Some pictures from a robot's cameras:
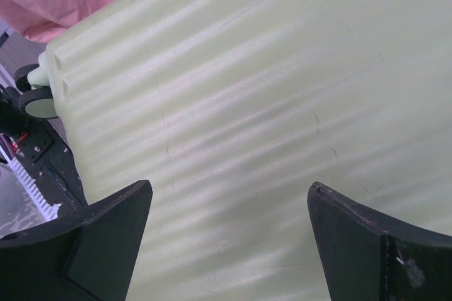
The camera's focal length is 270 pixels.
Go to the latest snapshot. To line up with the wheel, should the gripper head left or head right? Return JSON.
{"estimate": "left"}

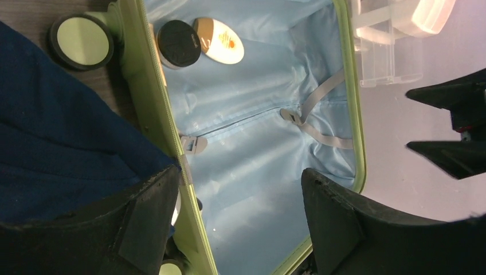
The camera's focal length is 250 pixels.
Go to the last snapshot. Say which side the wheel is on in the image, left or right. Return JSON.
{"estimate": "left"}

